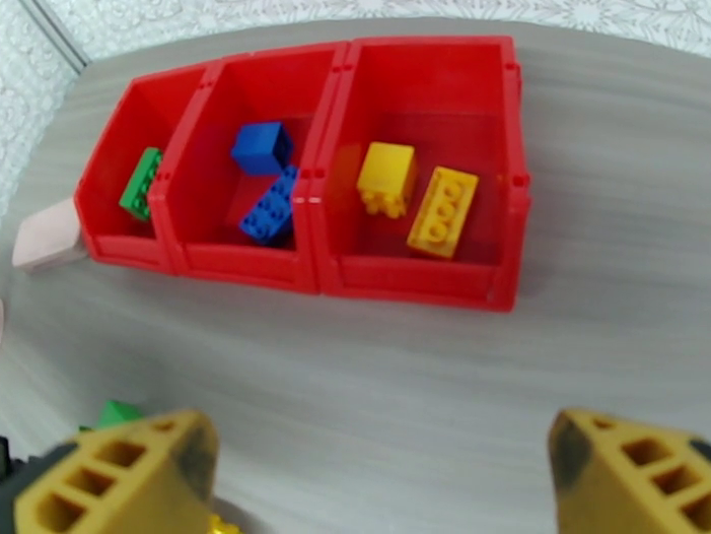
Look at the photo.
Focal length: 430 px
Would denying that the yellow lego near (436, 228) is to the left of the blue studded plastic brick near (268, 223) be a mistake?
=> No.
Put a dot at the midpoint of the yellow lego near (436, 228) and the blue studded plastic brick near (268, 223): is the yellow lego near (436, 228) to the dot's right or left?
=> Right.
